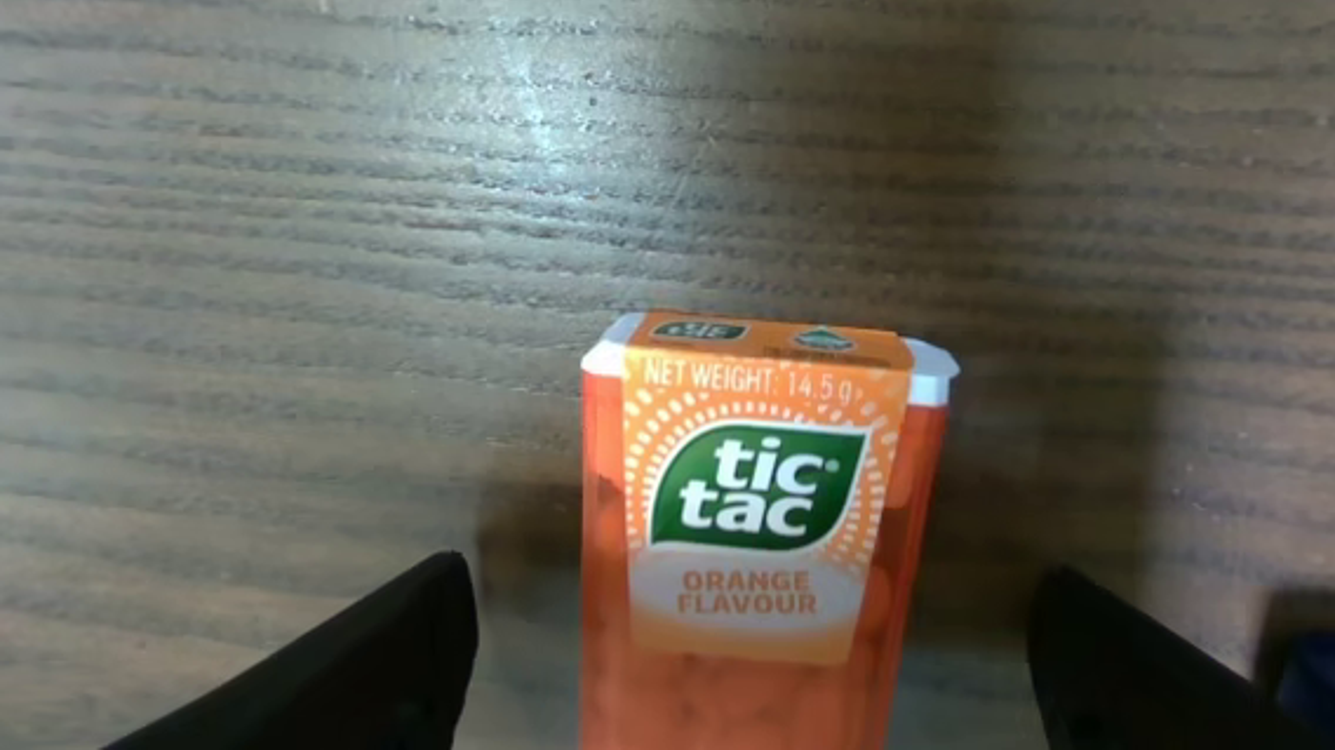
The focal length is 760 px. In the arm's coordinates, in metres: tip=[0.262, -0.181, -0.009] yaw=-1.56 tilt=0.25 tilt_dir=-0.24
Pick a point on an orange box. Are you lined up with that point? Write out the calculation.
Orange box: at (765, 424)
Going straight down, the gripper lands at: (737, 610)
Error right in the image ≈ 0.002 m
Error up in the image ≈ 0.029 m
Image right, in the arm's axes = (cos(yaw), sin(yaw)) = (cos(-1.56), sin(-1.56)) = (0.011, -1.000)
Image up, in the arm's axes = (-sin(yaw), cos(yaw)) = (1.000, 0.011)
Move = error right × image right + error up × image up = 0.002 × (0.011, -1.000) + 0.029 × (1.000, 0.011) = (0.029, -0.002) m
Goal = tip + move = (0.262, -0.181) + (0.029, -0.002) = (0.291, -0.183) m
Distance to move = √(0.029² + (-0.002)²) = 0.029 m
Lined up (within 0.02 m)? 0.029 ≥ 0.02, so no
